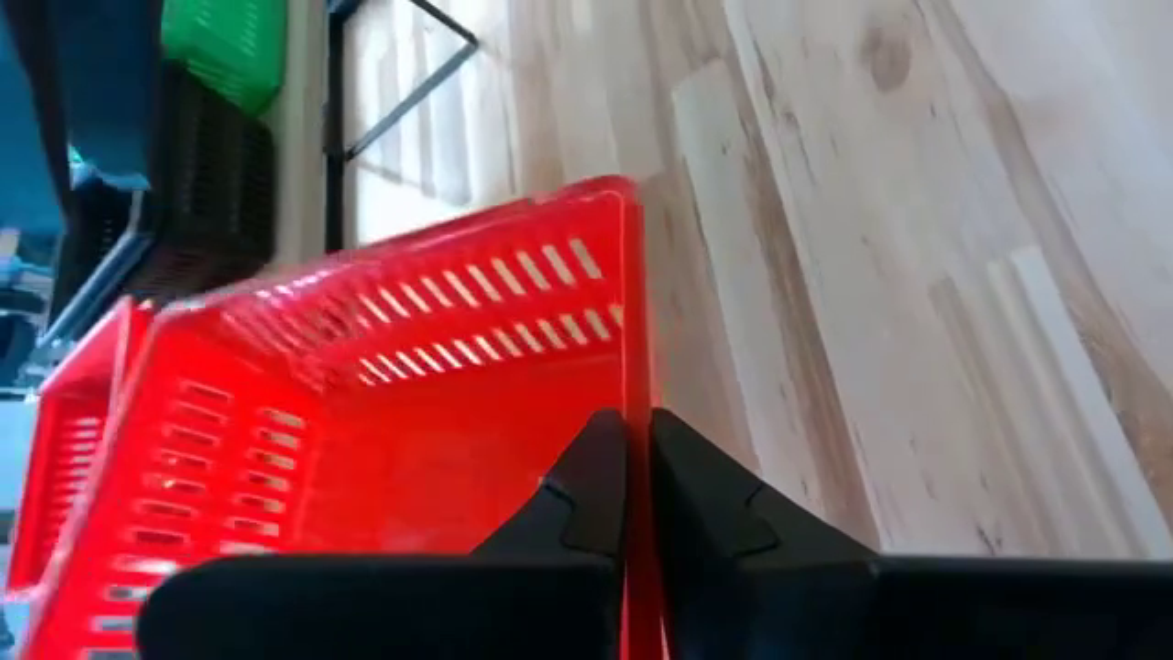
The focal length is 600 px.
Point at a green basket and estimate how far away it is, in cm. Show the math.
Location: (222, 33)
Opposite edges: (173, 58), (283, 58)
Size in pixels = 283 - 173 = 110 px
Actual size ≈ 6.1 cm
Depth = focal length × actual size / size in pixels = 600 × 6.1 / 110 = 33.3 cm
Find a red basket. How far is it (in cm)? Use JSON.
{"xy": [363, 395], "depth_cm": 17.7}
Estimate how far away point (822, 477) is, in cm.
26.4
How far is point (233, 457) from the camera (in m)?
0.161
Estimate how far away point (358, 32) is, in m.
0.653
